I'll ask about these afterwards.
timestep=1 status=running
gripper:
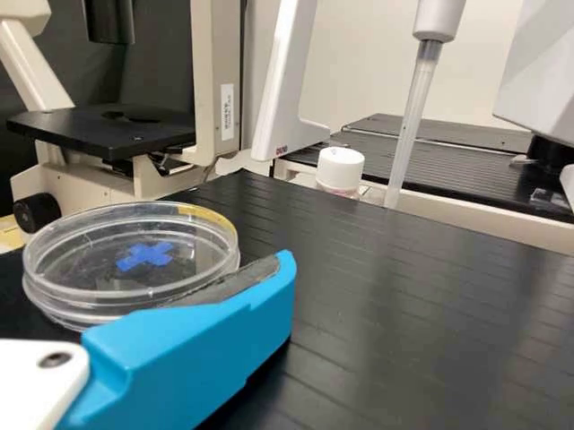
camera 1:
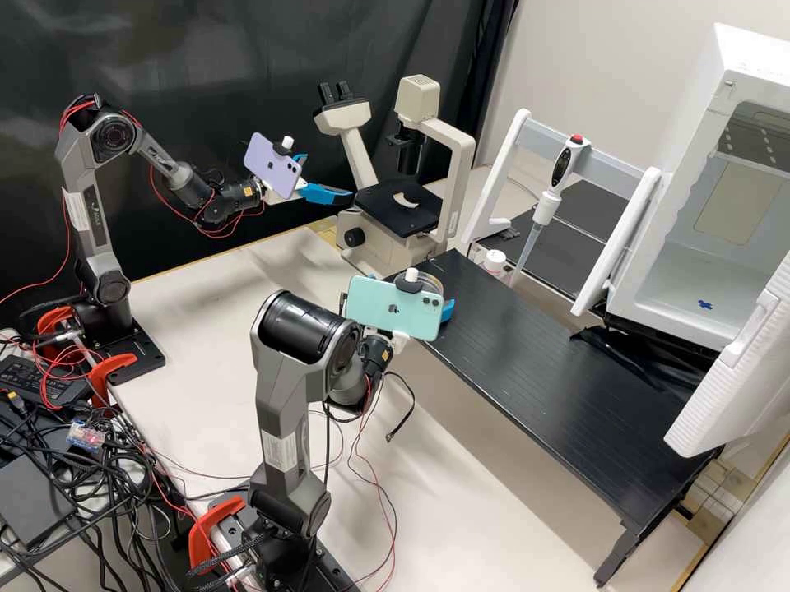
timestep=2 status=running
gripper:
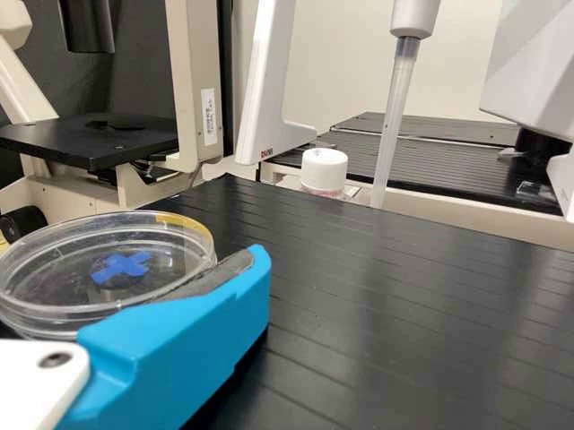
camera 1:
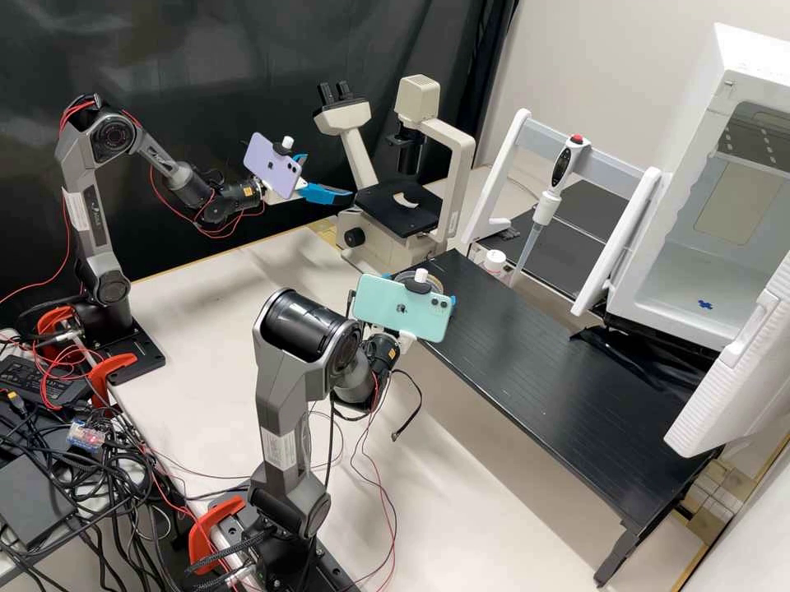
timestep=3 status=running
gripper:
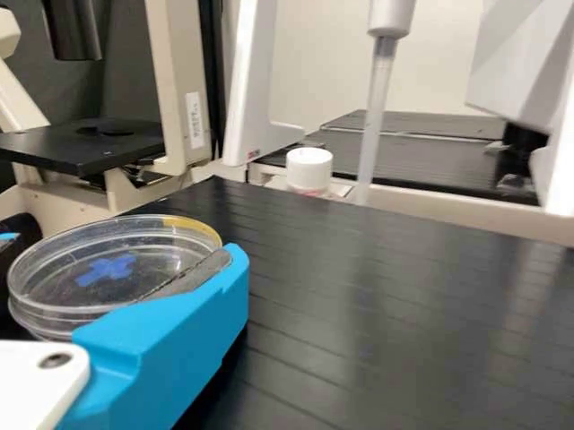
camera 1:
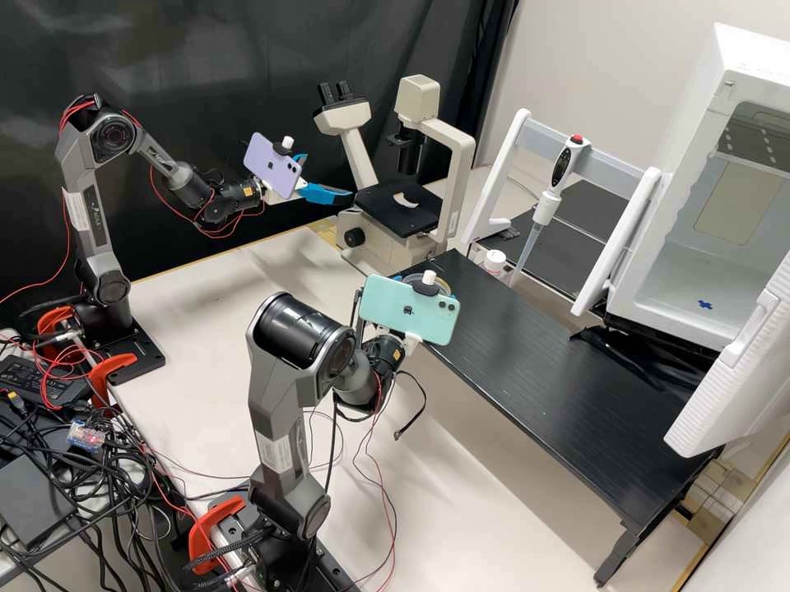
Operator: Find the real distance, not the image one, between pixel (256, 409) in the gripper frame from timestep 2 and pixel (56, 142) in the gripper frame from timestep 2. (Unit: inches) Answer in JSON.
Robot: {"result_in": 15.4}
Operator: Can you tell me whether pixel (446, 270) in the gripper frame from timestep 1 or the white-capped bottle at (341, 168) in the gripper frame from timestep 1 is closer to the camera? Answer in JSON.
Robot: {"result": "pixel (446, 270) in the gripper frame from timestep 1"}
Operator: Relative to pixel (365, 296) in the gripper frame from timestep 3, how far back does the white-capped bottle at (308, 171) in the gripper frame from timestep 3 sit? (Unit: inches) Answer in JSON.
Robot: {"result_in": 5.4}
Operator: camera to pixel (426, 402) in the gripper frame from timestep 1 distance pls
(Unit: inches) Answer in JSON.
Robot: {"result_in": 6.1}
